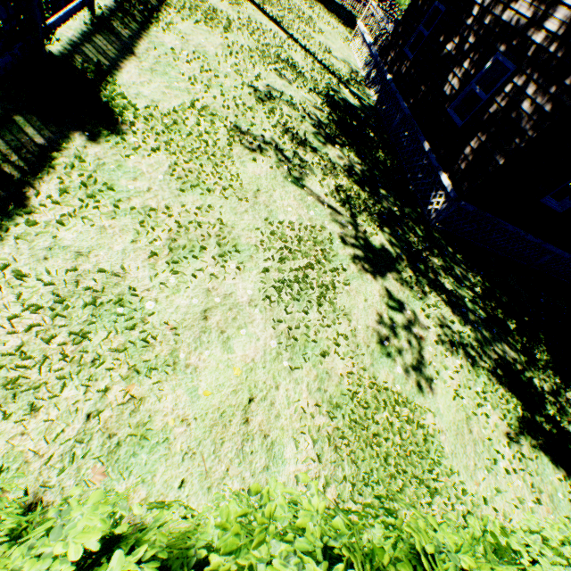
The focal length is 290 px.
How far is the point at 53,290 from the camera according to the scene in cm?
318

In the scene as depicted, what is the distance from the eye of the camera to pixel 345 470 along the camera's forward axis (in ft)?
11.7

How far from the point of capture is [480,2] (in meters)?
8.46

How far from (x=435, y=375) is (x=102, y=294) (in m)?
5.45

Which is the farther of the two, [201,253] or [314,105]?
[314,105]

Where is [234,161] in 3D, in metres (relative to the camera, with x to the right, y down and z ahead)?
(-1.05, -2.54, 5.83)

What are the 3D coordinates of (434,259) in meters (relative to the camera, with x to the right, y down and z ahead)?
(3.95, -0.70, 7.55)

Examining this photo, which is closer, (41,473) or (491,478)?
(41,473)

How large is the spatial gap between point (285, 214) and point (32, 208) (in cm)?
386

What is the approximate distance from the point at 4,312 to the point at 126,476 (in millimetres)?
2034

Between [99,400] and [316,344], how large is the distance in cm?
279

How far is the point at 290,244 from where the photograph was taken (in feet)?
17.0

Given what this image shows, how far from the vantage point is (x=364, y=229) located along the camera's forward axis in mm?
6652

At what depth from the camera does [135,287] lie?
352cm

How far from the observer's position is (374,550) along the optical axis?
1368mm

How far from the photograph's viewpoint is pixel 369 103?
12.4 meters

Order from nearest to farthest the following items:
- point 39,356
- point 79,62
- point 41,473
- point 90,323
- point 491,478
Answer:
point 41,473 < point 39,356 < point 90,323 < point 491,478 < point 79,62

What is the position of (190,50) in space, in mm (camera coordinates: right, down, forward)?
(-2529, -6256, 7598)

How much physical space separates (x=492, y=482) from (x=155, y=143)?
7.99 metres

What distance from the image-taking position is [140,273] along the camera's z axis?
373 centimetres

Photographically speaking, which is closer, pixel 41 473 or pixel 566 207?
pixel 41 473

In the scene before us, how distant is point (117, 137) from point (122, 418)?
14.5ft

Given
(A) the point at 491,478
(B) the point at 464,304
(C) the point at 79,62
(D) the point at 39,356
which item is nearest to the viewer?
(D) the point at 39,356
